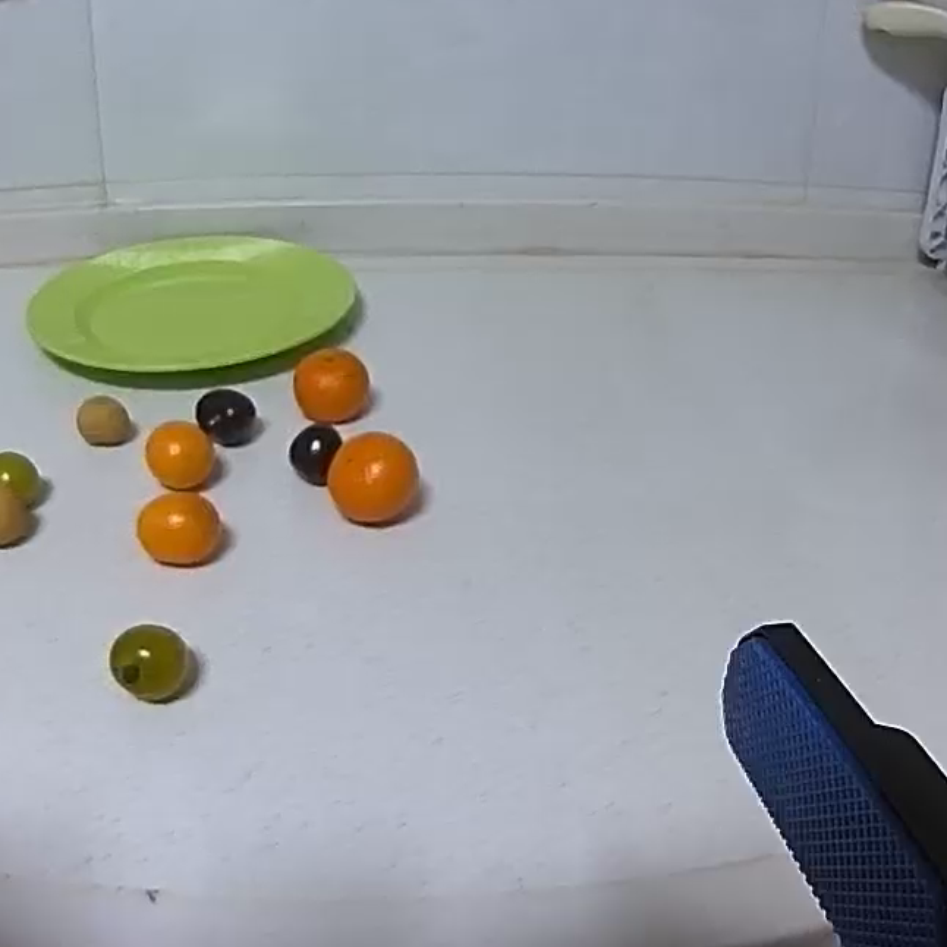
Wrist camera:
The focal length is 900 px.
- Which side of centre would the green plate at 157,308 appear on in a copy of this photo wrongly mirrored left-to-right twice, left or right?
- Left.
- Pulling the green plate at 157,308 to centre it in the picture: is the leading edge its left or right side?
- Right.
